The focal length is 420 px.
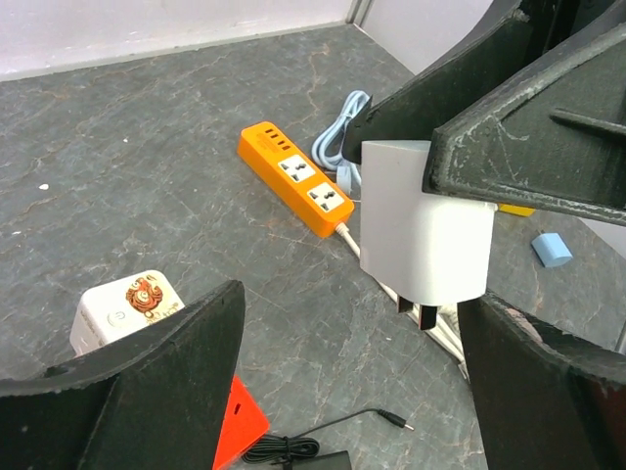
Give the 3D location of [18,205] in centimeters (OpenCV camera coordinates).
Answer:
(-26.4, -2.7, 40.7)

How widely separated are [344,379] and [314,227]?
0.566ft

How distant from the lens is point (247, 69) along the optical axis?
0.635 m

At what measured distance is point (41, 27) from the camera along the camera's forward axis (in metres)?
0.500

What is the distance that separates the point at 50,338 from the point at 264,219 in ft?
0.730

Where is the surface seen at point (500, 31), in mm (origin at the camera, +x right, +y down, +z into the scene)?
(67, -73, 144)

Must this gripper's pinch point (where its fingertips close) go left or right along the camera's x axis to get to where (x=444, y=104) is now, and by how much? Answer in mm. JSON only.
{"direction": "right", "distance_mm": 33}

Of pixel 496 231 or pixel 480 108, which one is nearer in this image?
pixel 480 108

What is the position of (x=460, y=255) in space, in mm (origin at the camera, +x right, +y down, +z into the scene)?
(39, 5, 107)

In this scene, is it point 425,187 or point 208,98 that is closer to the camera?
point 425,187

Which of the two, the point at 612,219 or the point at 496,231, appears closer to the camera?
the point at 612,219

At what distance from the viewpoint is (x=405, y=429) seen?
38.6 centimetres

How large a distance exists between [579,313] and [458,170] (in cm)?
57.6

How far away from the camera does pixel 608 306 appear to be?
576 millimetres

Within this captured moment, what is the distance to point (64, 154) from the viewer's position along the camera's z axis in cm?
45.3

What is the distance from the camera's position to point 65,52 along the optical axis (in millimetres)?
532

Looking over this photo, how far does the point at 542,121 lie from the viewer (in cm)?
10.0

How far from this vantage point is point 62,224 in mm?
408

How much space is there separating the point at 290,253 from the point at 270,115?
0.738 ft

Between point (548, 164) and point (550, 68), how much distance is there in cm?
2.4

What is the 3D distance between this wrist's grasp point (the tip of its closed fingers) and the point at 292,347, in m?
0.270

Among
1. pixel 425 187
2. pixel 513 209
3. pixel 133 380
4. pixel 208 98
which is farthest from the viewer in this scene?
pixel 513 209

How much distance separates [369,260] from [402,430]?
31.8 centimetres

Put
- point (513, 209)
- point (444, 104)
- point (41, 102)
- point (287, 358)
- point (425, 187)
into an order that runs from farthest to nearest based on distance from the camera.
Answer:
point (513, 209) > point (41, 102) > point (287, 358) > point (444, 104) > point (425, 187)

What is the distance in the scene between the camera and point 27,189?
0.419 m

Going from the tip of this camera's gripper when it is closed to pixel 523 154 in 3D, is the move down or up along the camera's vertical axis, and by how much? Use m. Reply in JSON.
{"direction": "up", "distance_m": 0.039}

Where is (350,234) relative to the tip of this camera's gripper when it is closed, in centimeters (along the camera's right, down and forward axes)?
(3.3, -2.0, 35.9)
